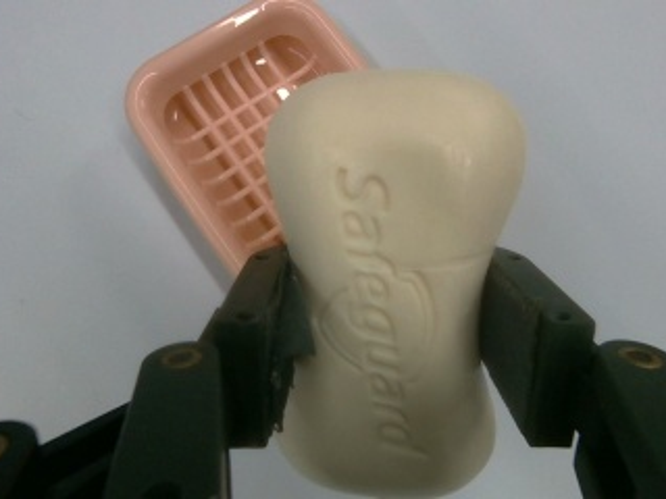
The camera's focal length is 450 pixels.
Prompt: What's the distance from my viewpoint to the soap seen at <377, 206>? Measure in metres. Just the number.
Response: 0.081

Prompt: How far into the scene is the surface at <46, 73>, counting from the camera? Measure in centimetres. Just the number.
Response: 19.4

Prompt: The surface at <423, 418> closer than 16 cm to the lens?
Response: Yes.

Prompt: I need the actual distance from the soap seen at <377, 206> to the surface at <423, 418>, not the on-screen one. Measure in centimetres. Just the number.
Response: 4.2

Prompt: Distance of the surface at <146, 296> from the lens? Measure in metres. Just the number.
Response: 0.185

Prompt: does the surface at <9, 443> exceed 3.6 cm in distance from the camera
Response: Yes.

